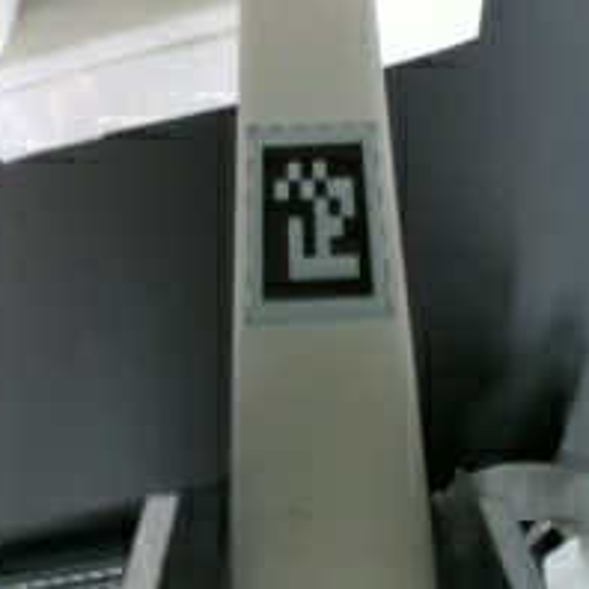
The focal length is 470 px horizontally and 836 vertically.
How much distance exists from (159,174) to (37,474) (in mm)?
262

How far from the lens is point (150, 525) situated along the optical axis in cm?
8.1

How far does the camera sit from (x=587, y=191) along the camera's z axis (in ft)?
0.971

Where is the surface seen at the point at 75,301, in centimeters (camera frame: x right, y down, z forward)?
(-15.0, 0.3, 32.4)

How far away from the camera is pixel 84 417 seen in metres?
0.393

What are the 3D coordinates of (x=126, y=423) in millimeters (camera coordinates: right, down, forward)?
(-143, 62, 401)

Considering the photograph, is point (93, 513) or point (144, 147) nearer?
point (144, 147)

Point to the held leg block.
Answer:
(316, 218)

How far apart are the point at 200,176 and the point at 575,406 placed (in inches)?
13.73

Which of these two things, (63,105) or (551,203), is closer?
(63,105)

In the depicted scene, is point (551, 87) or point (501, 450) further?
point (501, 450)

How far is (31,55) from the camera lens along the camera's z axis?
19.8cm

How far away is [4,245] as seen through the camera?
0.971ft

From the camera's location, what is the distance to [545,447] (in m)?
0.451

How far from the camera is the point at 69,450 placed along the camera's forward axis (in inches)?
16.40

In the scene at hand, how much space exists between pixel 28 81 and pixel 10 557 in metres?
0.425

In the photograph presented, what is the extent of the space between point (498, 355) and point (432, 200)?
0.417 ft

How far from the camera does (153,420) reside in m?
0.401
